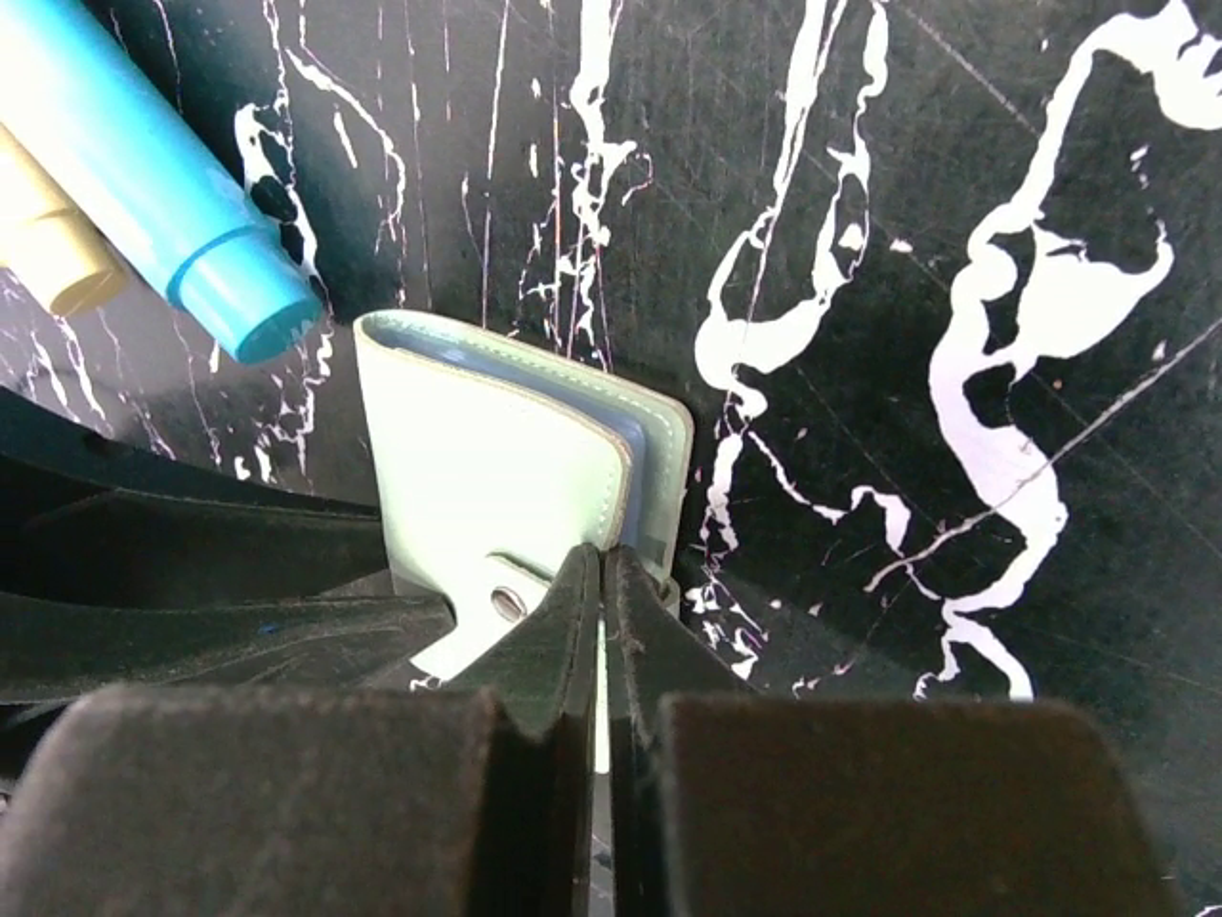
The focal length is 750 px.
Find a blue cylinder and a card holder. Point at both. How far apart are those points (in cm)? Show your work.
Blue cylinder: pixel (79, 104), depth ≈ 16.8 cm
Card holder: pixel (520, 453), depth ≈ 14.8 cm
Gap across the image ≈ 13.0 cm
Depth gap = 16.8 - 14.8 = 2.0 cm
Distance = √(gap across the image² + depth gap²) = √(13.0² + 2.0²) = 13.2 cm
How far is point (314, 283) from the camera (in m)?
0.19
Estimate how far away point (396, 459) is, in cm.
17.2
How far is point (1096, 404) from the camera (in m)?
0.10
